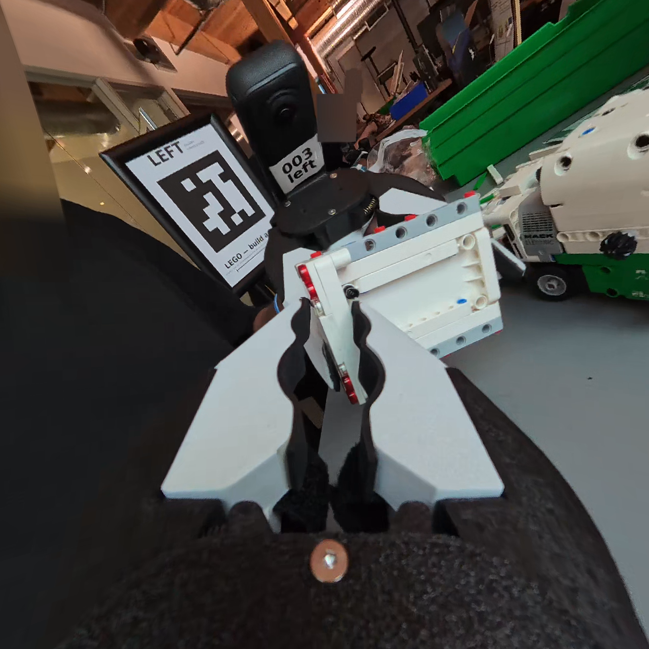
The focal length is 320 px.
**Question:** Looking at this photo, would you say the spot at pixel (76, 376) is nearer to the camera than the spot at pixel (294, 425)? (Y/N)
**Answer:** N

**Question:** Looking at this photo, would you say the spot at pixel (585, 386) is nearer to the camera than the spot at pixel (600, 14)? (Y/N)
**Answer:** Y

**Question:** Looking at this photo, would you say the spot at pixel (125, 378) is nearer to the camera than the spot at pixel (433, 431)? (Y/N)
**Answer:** N

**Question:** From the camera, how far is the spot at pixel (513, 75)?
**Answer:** 442 mm

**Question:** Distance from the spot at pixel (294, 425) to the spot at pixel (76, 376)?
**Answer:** 236 mm

